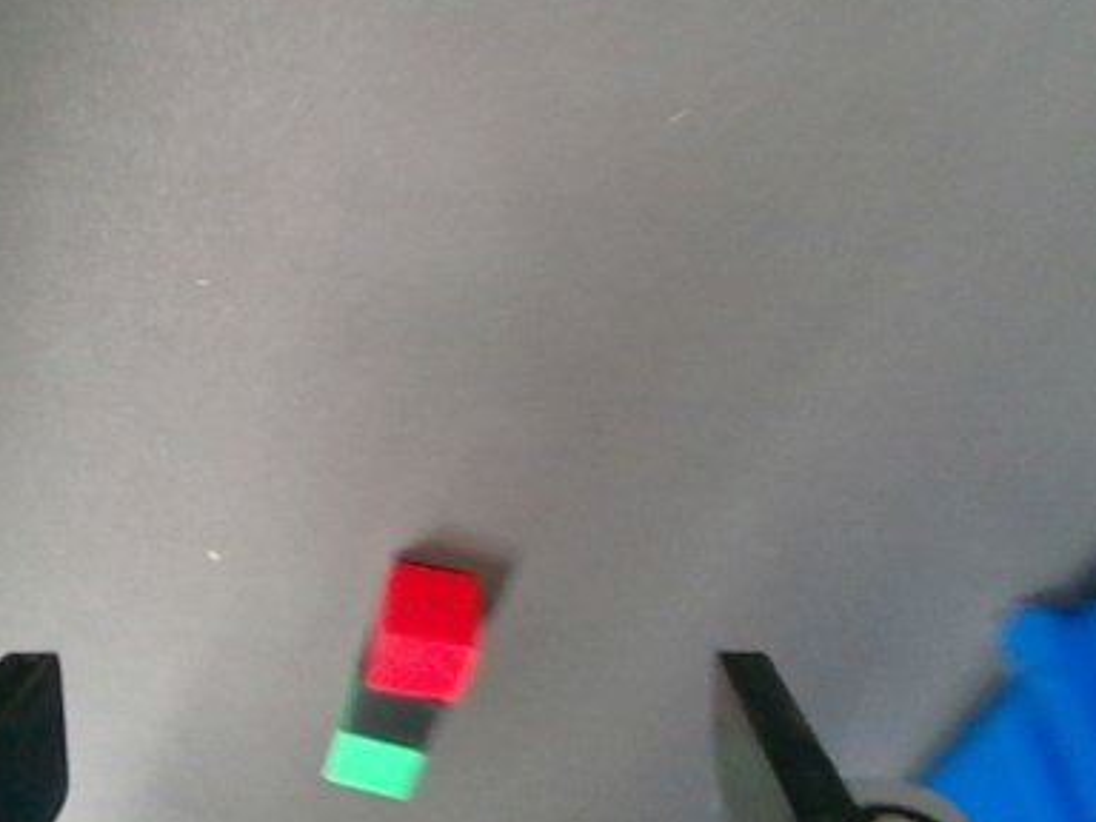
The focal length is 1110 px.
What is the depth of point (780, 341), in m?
0.35
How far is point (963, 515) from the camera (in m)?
0.39
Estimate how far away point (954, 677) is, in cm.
42.7
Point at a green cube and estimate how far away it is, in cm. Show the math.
Location: (363, 763)
Opposite edges: (330, 753), (418, 779)
Apparent span = √((418 − 330)² + (779 − 753)²) = 92 px
Actual span ≈ 4.0 cm
Depth = focal length × actual span ÷ apparent span = 1110 × 4.0 ÷ 92 = 48.3 cm
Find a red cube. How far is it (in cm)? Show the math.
Location: (426, 629)
Opposite edges: (415, 698), (441, 570)
Apparent span = √((441 − 415)² + (698 − 570)²) = 131 px
Actual span ≈ 4.7 cm
Depth = focal length × actual span ÷ apparent span = 1110 × 4.7 ÷ 131 = 39.8 cm
